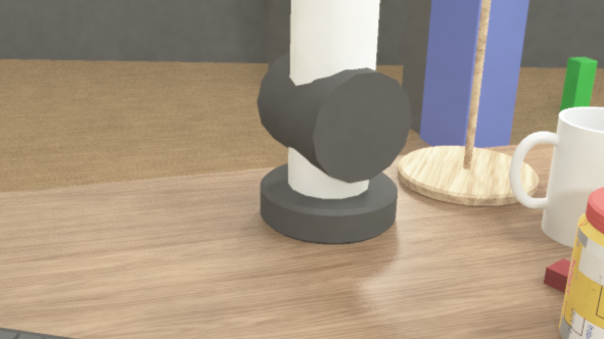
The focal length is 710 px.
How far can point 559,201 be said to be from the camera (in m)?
0.660

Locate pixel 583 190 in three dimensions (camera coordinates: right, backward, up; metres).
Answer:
(0.243, -0.639, -0.018)

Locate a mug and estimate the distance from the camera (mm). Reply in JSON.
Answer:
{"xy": [585, 163], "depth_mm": 631}

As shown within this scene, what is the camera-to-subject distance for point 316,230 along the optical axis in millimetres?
642

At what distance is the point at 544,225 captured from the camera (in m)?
0.687

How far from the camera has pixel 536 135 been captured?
65.7 centimetres

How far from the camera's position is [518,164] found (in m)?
0.667

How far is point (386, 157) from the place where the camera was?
0.648 metres

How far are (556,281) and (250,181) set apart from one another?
0.332 metres

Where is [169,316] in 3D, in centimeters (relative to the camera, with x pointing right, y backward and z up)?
(-10.1, -53.5, -11.2)

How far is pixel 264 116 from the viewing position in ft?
2.248

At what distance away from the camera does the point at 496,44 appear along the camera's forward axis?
2530 mm
